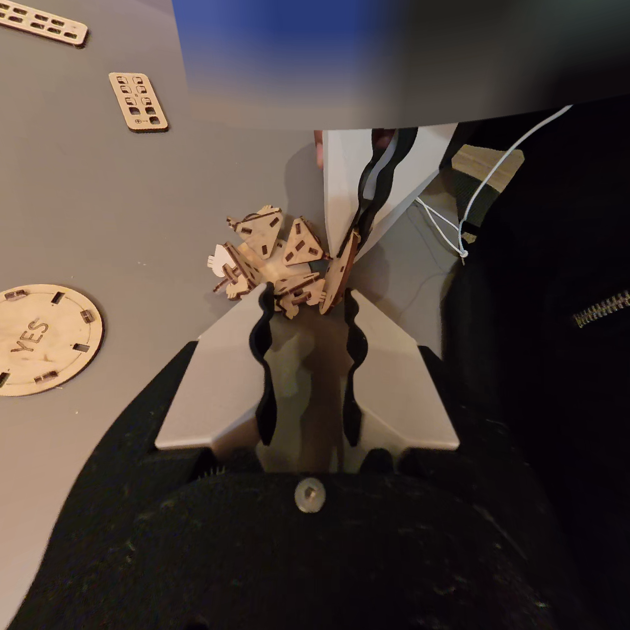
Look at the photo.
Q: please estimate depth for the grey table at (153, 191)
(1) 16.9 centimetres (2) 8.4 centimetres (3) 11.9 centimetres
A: 1
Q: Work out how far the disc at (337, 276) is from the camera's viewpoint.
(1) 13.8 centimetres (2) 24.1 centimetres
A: 1
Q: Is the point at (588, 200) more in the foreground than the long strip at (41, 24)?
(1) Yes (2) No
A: 1
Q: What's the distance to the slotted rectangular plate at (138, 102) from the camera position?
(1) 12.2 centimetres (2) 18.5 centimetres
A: 2
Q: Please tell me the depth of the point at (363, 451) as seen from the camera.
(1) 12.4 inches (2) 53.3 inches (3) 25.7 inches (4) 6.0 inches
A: 4
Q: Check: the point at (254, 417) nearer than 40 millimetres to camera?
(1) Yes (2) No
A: 2
